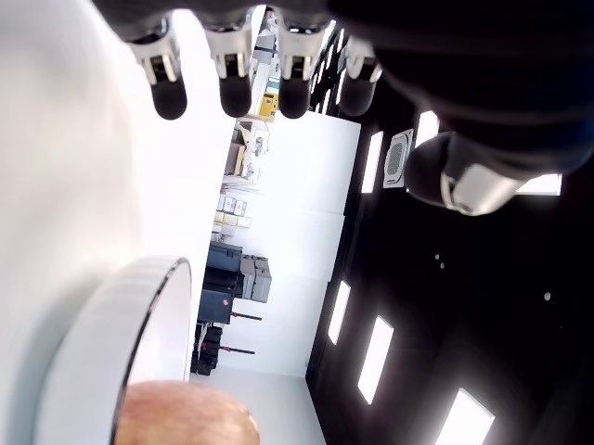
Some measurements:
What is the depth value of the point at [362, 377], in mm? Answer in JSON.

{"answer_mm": 3149}

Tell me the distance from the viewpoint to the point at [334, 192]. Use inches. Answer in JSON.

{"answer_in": 156.3}

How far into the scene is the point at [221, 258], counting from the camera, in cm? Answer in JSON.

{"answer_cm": 338.5}

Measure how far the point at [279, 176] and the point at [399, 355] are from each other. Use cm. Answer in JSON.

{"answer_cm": 201.0}

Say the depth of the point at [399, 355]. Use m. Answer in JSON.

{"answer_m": 2.856}

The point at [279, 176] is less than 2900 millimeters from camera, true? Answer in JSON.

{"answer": false}

